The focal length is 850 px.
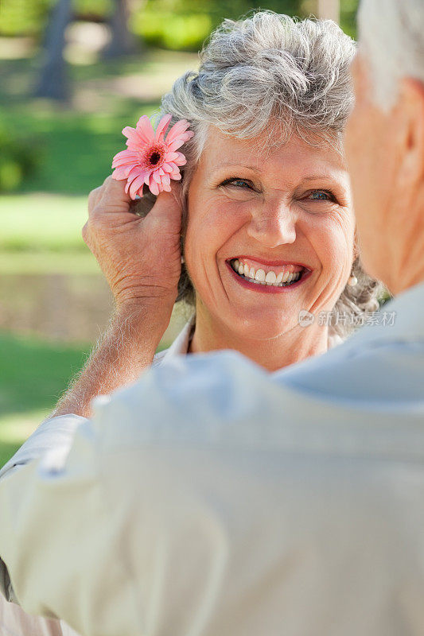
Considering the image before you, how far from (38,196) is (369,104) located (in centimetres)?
1826

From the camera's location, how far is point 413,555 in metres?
1.21

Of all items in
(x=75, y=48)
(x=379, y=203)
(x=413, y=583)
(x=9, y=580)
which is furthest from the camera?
(x=75, y=48)

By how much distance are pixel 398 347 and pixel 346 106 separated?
159cm

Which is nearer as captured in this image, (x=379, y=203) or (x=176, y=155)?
(x=379, y=203)

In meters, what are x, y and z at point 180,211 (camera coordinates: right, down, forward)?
(-0.10, -0.35, 2.81)

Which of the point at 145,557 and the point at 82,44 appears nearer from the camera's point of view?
the point at 145,557

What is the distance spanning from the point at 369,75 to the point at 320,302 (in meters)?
1.46

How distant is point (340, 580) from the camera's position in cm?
123

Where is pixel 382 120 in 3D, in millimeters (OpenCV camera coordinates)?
(280, -325, 1401)

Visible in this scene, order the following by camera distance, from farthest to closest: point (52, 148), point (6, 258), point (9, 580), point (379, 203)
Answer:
point (52, 148) → point (6, 258) → point (9, 580) → point (379, 203)

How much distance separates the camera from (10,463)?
1.82 meters

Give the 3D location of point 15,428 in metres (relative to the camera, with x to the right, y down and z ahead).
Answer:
(-1.56, 0.88, 6.78)

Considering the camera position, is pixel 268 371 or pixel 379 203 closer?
pixel 379 203

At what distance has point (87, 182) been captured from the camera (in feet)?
67.7

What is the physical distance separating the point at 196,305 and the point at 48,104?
24.2 m

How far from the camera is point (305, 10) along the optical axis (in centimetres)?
2939

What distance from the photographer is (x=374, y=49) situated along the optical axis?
1.39 meters

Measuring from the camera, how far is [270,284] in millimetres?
2744

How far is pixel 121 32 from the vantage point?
29766 mm

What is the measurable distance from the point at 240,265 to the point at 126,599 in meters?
1.60

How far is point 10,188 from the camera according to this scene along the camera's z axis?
1941 centimetres

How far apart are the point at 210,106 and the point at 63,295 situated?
883 cm
